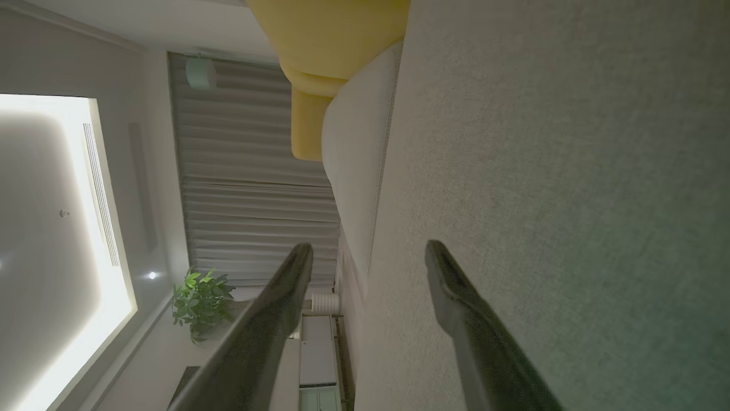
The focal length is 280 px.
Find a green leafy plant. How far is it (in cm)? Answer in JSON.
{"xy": [201, 297], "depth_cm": 311.2}
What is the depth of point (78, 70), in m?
2.217
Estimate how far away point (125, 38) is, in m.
2.522
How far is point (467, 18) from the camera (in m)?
0.188
